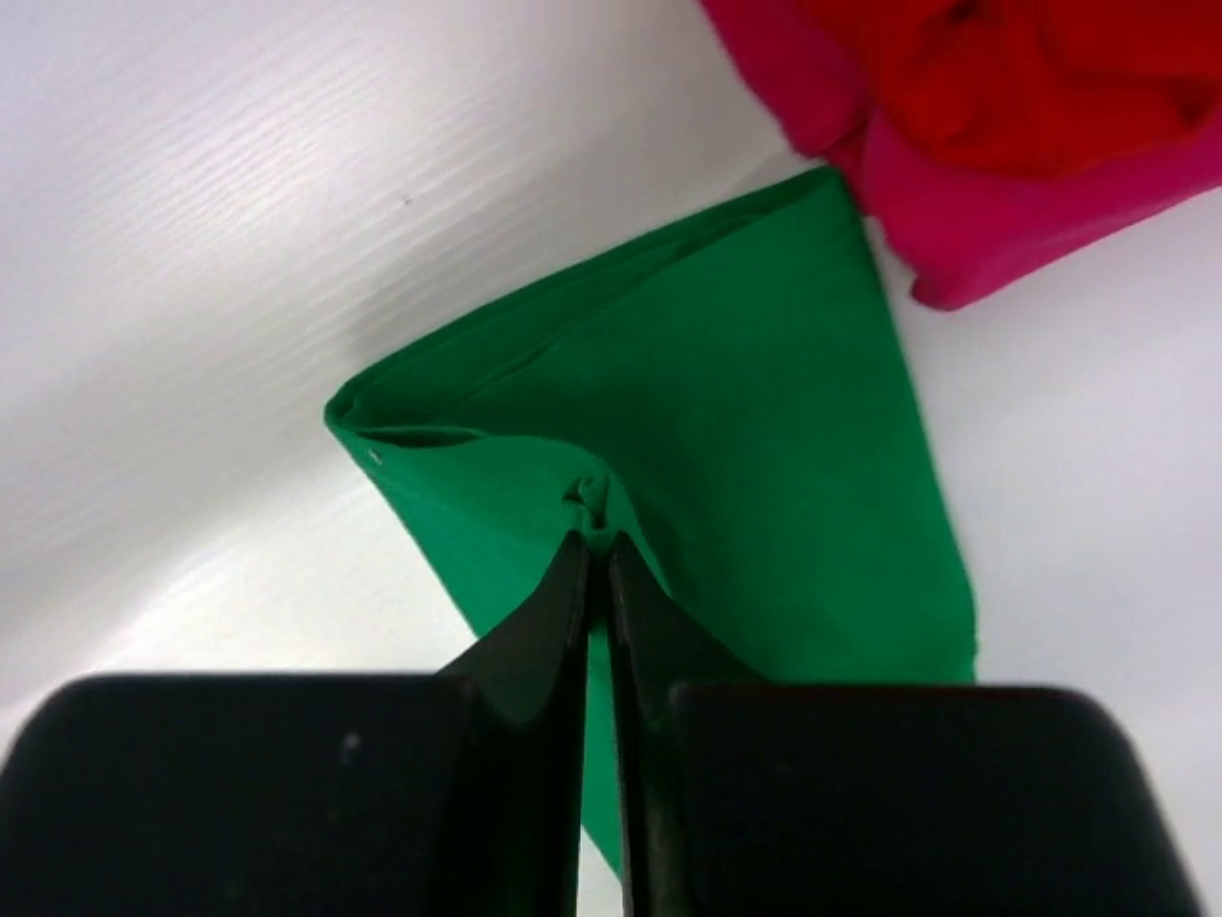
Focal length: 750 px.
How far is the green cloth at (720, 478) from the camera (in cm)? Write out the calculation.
Real size ≈ 16.4 cm
Endpoints: (436, 568), (918, 416)
Size in pixels = √((918 - 436)² + (568 - 416)²) = 505 px
Distance from the camera = focal length × real size / size in pixels = 750 × 16.4 / 505 = 24.4 cm
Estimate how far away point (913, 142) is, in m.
0.151
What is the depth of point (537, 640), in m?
0.093
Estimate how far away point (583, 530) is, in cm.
15.0
